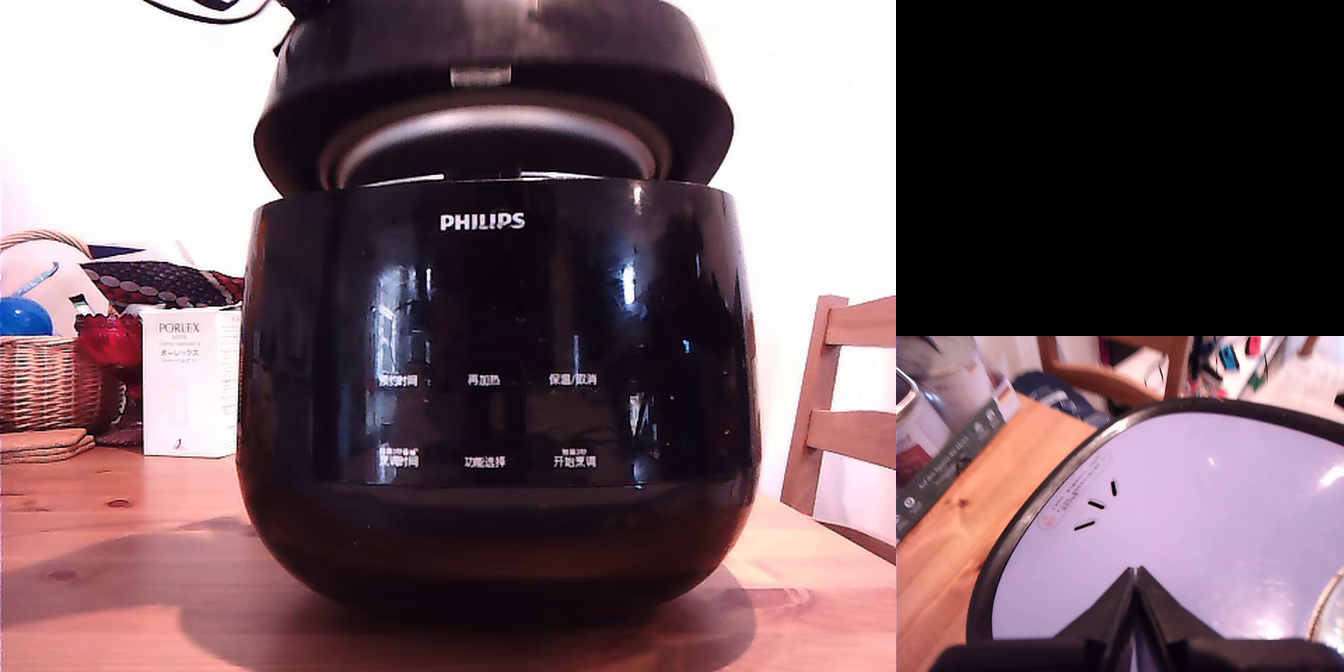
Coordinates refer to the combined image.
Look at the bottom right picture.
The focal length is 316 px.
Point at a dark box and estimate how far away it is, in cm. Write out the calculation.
Location: (949, 458)
Edges: (934, 457), (956, 477)
Size in the image = √((956 - 934)² + (477 - 457)²) = 30 px
Physical size ≈ 4.1 cm
Distance = focal length × physical size / size in the image = 316 × 4.1 / 30 = 43.2 cm
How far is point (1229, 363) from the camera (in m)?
1.028
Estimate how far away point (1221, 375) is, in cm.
100.7
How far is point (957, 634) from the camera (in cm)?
34.6
